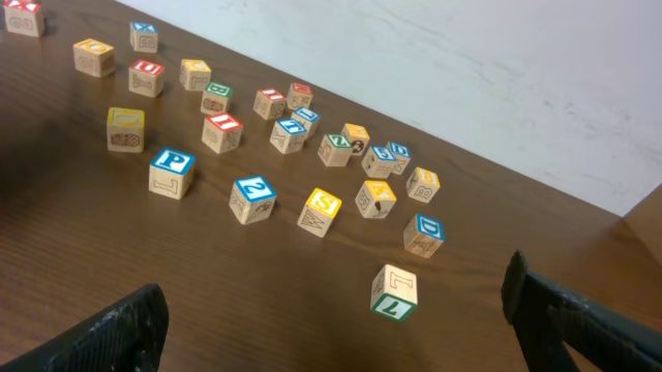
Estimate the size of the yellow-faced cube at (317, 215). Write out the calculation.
True span ~ 4.1 cm
Opposite edges: (309, 230), (329, 193)
Span in pixels = sqrt((329 - 309)**2 + (230 - 193)**2) = 42 px
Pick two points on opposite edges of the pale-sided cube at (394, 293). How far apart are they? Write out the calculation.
True span ~ 4.2 cm
Opposite edges: (386, 316), (403, 270)
Span in pixels = sqrt((403 - 386)**2 + (316 - 270)**2) = 49 px
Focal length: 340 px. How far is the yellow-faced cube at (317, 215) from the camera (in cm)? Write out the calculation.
Depth = focal length * true span / span in pixels = 340 * 4.1 / 42 = 33.2 cm
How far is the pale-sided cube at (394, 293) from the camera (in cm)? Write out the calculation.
Depth = focal length * true span / span in pixels = 340 * 4.2 / 49 = 29.1 cm
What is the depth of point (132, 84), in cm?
39.2
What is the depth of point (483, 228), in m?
0.443
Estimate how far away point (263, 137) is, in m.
0.422
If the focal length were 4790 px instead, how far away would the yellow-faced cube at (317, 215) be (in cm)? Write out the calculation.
Depth = focal length * true span / span in pixels = 4790 * 4.1 / 42 = 467.6 cm
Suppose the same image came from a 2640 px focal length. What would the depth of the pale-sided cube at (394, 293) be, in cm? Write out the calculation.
Depth = focal length * true span / span in pixels = 2640 * 4.2 / 49 = 226.3 cm
